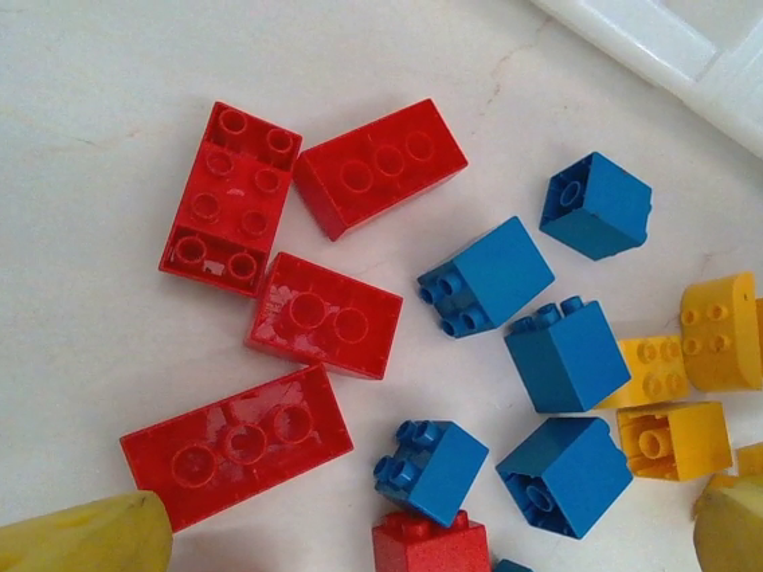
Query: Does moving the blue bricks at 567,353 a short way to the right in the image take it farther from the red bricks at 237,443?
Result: Yes
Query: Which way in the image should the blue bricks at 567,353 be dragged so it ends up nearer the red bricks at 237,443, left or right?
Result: Left
